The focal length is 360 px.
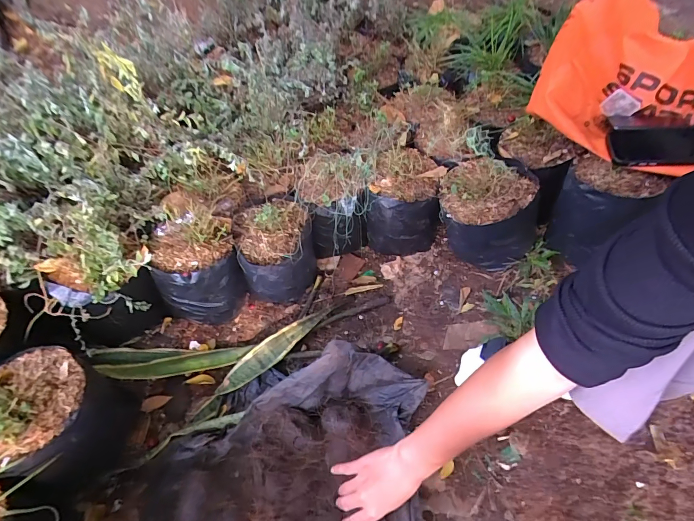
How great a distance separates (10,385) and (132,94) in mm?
491

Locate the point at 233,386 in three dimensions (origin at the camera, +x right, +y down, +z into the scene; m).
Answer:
(-0.191, 0.211, 0.609)

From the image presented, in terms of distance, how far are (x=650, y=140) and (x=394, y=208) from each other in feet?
1.334

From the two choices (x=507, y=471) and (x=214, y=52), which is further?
(x=214, y=52)

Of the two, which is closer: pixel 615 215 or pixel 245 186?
pixel 615 215

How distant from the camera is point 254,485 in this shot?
0.515m

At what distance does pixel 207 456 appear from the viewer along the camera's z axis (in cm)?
54.5

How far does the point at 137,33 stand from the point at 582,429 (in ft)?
3.617

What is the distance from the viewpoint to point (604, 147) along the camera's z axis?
57.3 centimetres

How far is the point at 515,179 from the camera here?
61.0cm

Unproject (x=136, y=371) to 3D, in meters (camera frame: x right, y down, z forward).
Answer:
(-0.339, 0.179, 0.583)

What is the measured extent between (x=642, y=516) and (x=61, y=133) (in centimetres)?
107.2

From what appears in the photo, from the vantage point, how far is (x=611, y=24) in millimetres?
624

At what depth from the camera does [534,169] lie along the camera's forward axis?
639 mm

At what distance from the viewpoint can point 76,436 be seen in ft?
1.438

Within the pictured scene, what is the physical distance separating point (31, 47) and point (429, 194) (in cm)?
167.4

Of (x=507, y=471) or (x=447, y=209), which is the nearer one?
(x=507, y=471)

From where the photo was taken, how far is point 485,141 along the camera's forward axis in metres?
0.658

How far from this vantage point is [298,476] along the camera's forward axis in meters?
0.520

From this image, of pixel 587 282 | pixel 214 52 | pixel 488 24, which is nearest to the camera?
pixel 587 282

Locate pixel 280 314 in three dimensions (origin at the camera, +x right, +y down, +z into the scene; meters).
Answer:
(-0.133, 0.107, 0.720)

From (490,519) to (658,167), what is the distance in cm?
54.6

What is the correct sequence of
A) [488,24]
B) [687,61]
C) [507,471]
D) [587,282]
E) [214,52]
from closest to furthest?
[587,282]
[507,471]
[687,61]
[488,24]
[214,52]
